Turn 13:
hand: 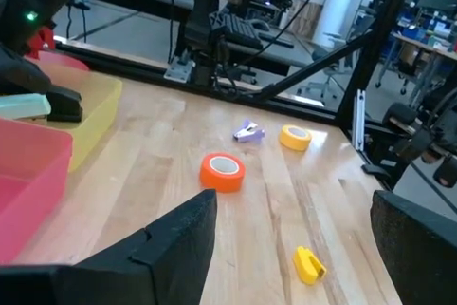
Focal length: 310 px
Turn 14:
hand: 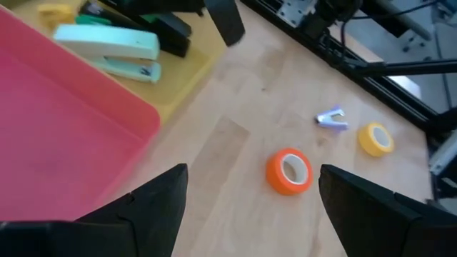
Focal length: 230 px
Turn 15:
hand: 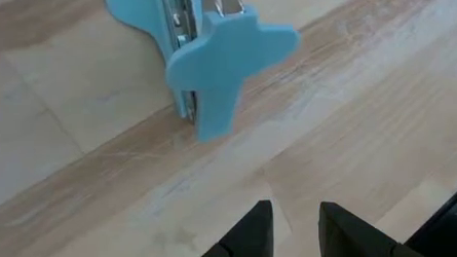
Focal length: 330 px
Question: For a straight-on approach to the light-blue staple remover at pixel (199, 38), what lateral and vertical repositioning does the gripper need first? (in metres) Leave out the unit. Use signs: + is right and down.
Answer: (-0.026, -0.054)

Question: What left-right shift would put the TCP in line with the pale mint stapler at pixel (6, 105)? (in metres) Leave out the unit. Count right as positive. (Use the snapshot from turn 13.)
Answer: -0.312

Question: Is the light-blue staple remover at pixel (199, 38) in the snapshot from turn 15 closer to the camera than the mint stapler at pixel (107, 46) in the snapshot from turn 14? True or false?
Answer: true

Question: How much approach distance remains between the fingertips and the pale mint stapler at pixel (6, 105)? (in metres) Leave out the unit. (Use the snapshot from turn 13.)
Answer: 0.252

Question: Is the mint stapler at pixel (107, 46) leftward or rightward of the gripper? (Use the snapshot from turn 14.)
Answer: left

